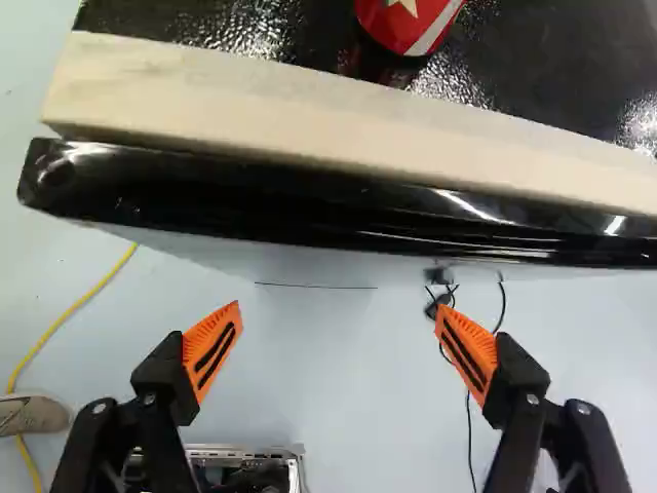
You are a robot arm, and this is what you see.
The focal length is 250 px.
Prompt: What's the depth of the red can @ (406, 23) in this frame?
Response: The camera sees the red can @ (406, 23) at a depth of 134 millimetres.

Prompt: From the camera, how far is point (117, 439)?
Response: Looking through the camera, point (117, 439) is about 102 millimetres away.

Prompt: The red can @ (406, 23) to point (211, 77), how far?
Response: The actual distance between the red can @ (406, 23) and point (211, 77) is close to 109 millimetres.

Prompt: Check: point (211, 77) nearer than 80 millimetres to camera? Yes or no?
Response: no

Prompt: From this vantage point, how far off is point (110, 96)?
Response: Point (110, 96) sits 109 millimetres from the camera.

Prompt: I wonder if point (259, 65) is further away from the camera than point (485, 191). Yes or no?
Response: no

